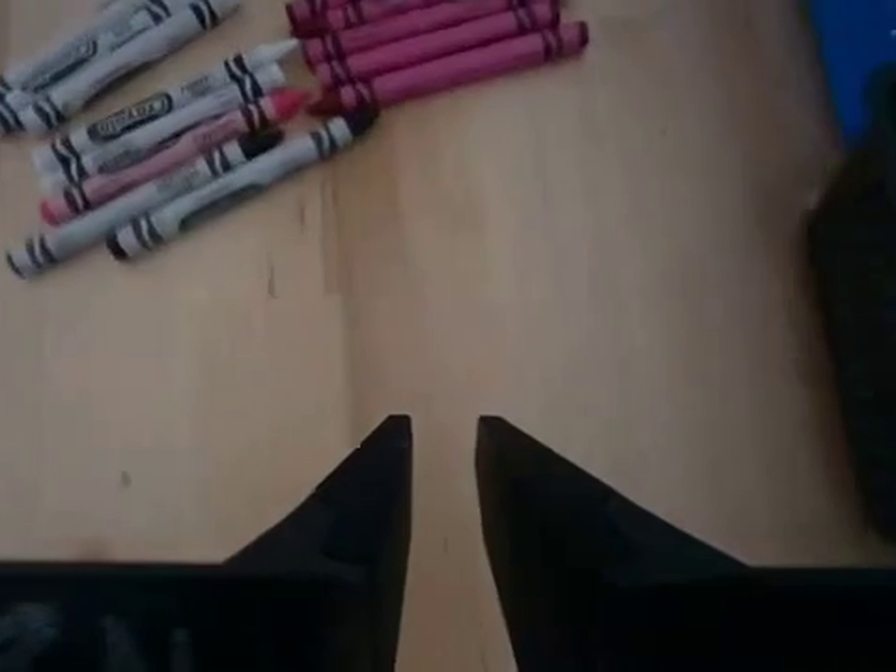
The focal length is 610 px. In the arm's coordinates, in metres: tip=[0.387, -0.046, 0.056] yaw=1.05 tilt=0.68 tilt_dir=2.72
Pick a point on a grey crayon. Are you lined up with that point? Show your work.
Grey crayon: pixel (155, 226)
Where the gripper would land, going straight down: (450, 478)
Offset right in the image ≈ -0.085 m
Offset up in the image ≈ 0.074 m
Image right, in the arm's axes = (cos(yaw), sin(yaw)) = (cos(1.05), sin(1.05)) = (0.498, 0.867)
Image up, in the arm's axes = (-sin(yaw), cos(yaw)) = (-0.867, 0.498)
Move = offset right × image right + offset up × image up = -0.085 × (0.498, 0.867) + 0.074 × (-0.867, 0.498) = (-0.106, -0.037) m
Goal = tip + move = (0.387, -0.046) + (-0.106, -0.037) = (0.281, -0.083) m
Length of the move = √((-0.106)² + (-0.037)²) = 0.112 m
Lined up (within 0.02 m)? 0.112 ≥ 0.02, so no
